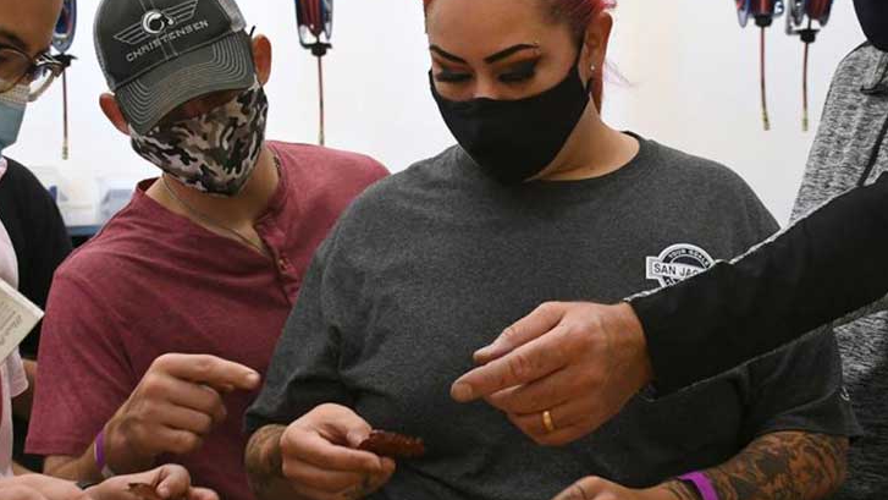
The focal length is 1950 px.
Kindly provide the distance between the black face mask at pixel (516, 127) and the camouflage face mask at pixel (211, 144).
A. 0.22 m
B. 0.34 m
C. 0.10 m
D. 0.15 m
B
